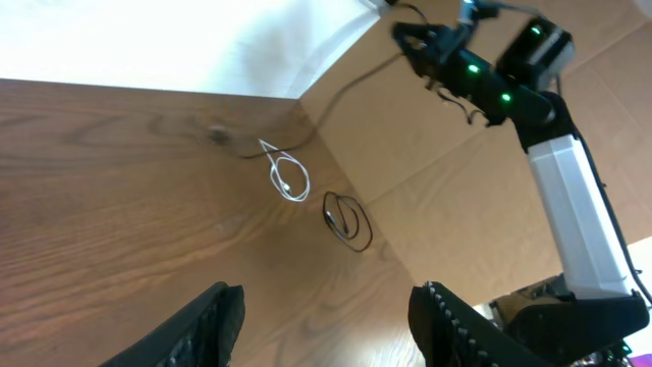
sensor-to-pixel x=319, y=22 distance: 78.6 cm
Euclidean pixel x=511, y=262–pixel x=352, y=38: 75.6 cm
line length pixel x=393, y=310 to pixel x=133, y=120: 73.2 cm
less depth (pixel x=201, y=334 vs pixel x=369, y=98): pixel x=201, y=334
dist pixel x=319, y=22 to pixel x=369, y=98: 27.0 cm
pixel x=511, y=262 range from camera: 87.8 cm
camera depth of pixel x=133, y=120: 58.2 cm
